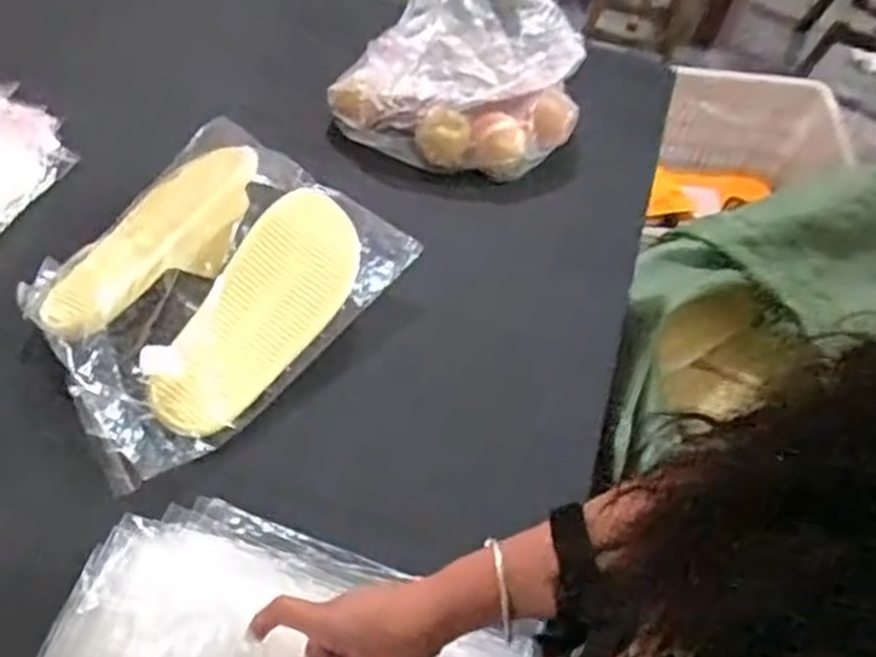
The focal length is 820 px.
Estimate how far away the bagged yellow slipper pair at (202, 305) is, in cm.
74.8
